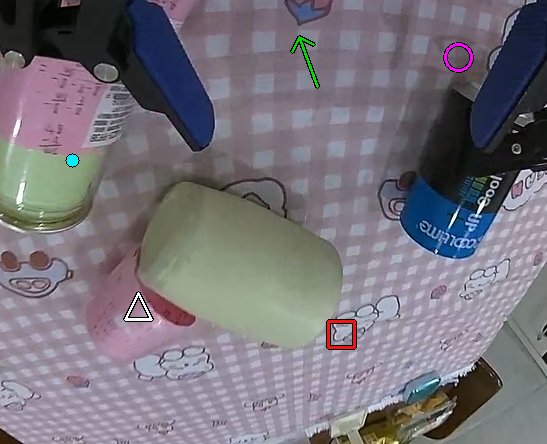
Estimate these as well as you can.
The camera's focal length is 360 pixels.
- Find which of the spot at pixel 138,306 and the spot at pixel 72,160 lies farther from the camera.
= spot at pixel 138,306
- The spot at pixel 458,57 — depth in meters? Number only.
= 0.198
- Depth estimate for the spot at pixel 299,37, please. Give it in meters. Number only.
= 0.174
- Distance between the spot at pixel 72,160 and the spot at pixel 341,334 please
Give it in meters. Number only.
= 0.323
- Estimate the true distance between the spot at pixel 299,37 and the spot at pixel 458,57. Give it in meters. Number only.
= 0.109
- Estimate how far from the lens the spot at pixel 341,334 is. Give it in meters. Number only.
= 0.371
